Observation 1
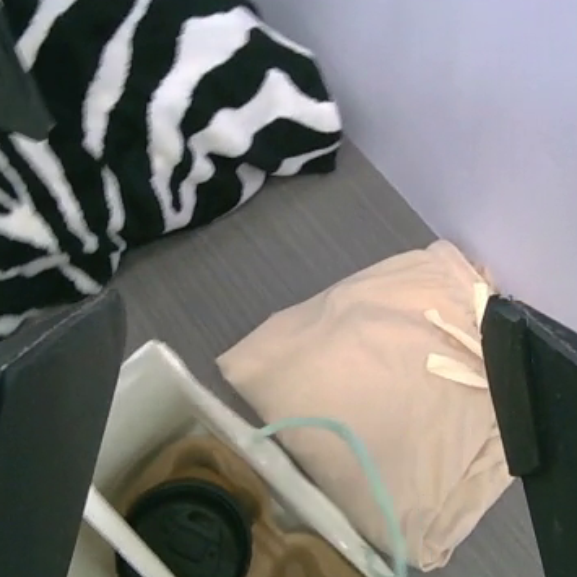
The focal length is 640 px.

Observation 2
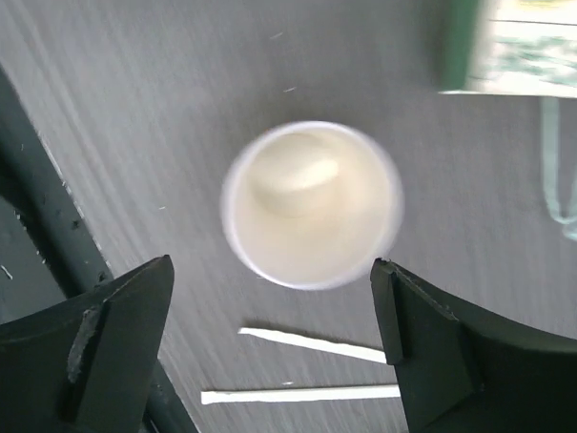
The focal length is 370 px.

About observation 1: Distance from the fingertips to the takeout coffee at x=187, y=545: 327 millimetres.
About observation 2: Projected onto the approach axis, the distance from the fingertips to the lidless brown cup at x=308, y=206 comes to 108 millimetres.
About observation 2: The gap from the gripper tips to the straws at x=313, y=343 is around 199 millimetres.
